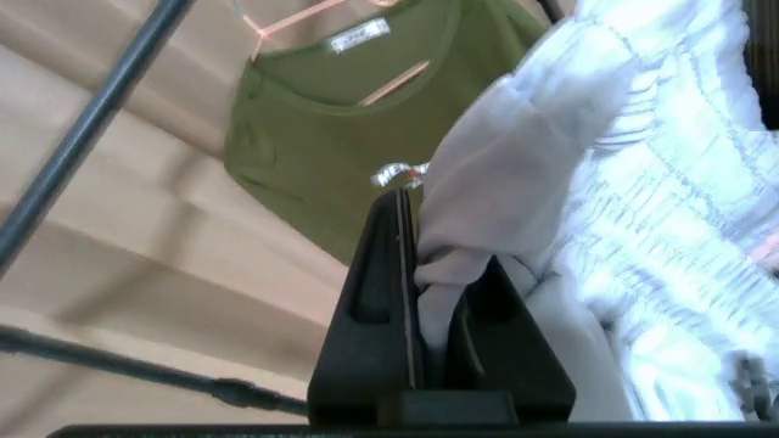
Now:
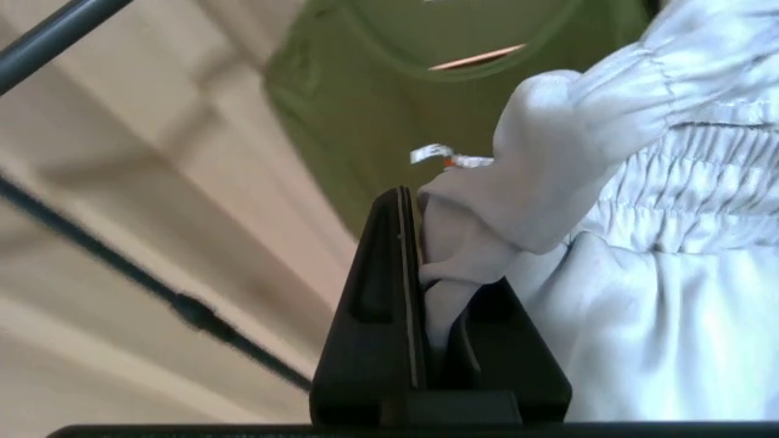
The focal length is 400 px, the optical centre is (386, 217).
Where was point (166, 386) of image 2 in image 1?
out of view
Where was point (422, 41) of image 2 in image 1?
[346, 86]
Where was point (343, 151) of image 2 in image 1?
[316, 200]
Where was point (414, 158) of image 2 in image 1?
[382, 181]
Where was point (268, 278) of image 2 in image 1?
[293, 336]
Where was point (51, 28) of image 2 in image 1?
[31, 196]
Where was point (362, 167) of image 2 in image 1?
[338, 207]
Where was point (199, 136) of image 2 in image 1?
[185, 234]
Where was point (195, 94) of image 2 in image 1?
[169, 198]
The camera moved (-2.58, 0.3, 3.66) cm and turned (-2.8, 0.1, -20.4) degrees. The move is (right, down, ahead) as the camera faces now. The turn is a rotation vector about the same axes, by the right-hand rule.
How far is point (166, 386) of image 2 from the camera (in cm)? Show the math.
Match in image 1: out of view, so can't triangulate
Depth by eye: about 75.3 cm
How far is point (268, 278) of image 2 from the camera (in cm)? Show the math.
Match in image 1: (293, 336)
Lens distortion: small
Without the rotation = (293, 336) rotated by (2.8, -0.1, 20.4) degrees = (261, 276)
Shift in x = 261 - 268 = -7 px, too small to triangulate
Depth by eye: about 76.5 cm
